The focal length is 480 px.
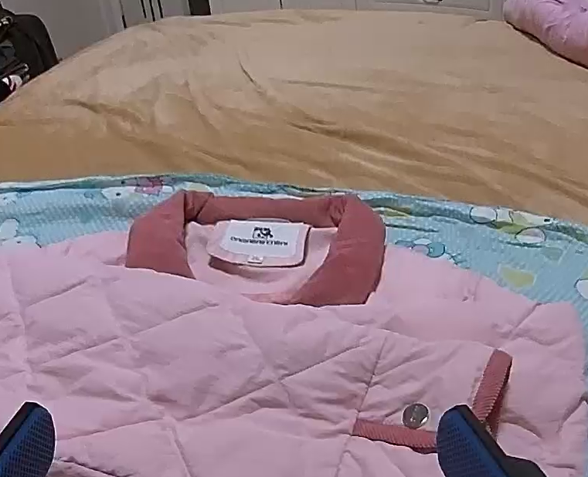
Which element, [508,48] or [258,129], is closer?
[258,129]

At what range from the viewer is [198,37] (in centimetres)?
128.1

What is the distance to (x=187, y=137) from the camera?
2.239 feet

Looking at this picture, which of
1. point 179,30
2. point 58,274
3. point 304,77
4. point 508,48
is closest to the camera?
point 58,274

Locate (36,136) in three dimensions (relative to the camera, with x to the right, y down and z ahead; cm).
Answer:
(-46.5, -19.8, 76.6)

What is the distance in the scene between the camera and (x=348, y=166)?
0.587m

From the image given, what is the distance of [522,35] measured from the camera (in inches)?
50.14

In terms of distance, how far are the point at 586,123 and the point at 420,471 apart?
776 millimetres

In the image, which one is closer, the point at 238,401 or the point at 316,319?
the point at 238,401

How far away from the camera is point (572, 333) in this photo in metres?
0.295

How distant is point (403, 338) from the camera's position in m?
0.285

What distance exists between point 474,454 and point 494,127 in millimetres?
702

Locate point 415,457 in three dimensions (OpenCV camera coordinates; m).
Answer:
(0.063, 0.108, 0.214)

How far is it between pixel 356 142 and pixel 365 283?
32.3cm

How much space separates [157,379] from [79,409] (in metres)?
0.052

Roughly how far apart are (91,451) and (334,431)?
134mm

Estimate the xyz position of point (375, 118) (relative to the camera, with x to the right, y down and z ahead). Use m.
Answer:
(0.128, -0.187, 0.716)

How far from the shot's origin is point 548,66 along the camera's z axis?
1.021m

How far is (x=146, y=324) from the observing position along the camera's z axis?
0.301 m

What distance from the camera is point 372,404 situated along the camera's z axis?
0.252 meters

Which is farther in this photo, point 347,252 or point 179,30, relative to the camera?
point 179,30

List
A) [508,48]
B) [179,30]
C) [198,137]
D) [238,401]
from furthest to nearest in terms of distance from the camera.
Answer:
[179,30]
[508,48]
[198,137]
[238,401]

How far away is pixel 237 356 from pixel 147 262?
166 millimetres
